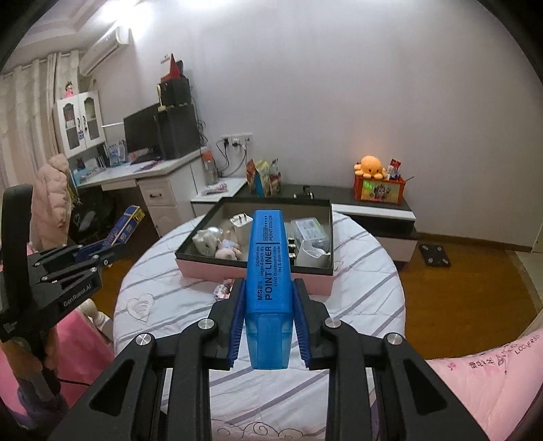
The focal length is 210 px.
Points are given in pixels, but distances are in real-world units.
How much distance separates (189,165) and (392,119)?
1.416 m

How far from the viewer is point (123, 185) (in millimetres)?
1254

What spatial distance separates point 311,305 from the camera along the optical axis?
0.293ft

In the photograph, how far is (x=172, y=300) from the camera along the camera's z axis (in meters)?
0.331

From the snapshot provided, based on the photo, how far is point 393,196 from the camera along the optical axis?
1146mm

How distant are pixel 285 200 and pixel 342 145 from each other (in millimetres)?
1027

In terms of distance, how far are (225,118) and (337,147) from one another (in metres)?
0.833

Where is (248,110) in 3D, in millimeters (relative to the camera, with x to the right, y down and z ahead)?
(-131, -856, 1290)

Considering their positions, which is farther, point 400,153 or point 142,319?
point 400,153

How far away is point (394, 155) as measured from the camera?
1184mm

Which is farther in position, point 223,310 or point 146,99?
point 146,99

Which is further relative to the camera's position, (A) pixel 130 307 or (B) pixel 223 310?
(A) pixel 130 307

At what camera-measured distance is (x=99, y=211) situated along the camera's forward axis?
1505mm

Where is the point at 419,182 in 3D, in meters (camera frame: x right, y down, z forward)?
(1.124, -0.369, 1.213)

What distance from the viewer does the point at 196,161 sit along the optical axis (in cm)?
138.8

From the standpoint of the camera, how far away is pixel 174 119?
1.141 metres

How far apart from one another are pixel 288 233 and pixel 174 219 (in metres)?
1.092

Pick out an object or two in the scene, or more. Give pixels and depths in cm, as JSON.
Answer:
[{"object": "case", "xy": [127, 227], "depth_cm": 20.0}, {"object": "pink-sided tray", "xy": [210, 271], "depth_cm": 35.3}, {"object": "blue highlighter", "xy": [268, 285], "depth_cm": 10.5}]
